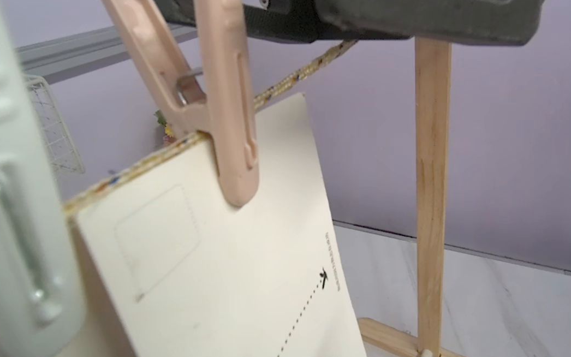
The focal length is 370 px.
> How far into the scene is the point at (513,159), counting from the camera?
59.1 centimeters
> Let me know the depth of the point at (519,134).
57.0 centimeters
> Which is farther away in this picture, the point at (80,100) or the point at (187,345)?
the point at (80,100)
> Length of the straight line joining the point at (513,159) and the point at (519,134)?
4.4 centimeters
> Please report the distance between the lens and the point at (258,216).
11.7 centimeters
